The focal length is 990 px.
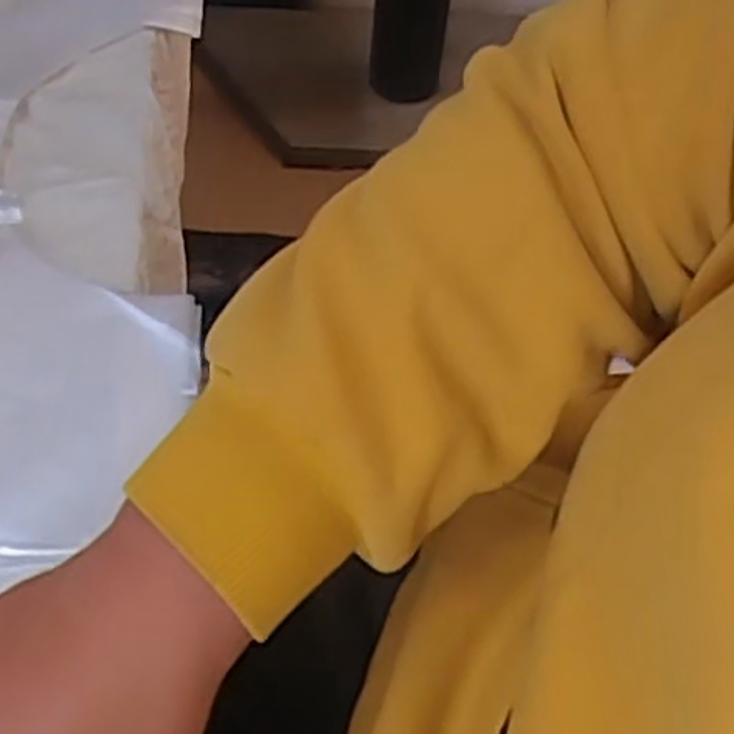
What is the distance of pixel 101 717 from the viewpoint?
28.4cm

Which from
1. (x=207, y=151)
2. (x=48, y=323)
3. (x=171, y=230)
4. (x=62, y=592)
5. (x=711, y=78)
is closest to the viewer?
(x=711, y=78)

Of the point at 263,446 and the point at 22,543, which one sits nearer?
the point at 263,446

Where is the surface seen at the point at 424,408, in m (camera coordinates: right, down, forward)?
(0.017, 0.012, 0.299)

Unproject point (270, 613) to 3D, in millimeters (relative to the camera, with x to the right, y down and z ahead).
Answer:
(-30, 74, 308)

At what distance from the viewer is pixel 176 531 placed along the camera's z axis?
0.30 metres

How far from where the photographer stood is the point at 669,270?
31.8 centimetres

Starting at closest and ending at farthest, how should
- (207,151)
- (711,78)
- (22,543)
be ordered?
1. (711,78)
2. (22,543)
3. (207,151)

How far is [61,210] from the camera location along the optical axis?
47.1 centimetres

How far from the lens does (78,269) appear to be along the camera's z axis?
1.484 ft

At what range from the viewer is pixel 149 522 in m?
0.31

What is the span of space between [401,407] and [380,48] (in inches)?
23.13

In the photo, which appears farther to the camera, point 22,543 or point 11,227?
point 11,227

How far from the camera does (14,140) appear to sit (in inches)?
19.39

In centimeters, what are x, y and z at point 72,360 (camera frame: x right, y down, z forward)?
(-12.8, -0.3, 42.5)

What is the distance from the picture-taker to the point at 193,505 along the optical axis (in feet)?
0.99

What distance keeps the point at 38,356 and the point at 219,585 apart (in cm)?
17.5

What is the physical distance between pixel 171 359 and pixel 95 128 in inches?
6.09

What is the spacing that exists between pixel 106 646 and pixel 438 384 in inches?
4.80

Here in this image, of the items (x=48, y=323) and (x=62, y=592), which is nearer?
(x=62, y=592)

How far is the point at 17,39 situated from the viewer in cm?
53.0

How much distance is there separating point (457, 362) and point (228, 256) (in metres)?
0.51

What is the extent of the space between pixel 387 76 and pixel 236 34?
6.16 inches
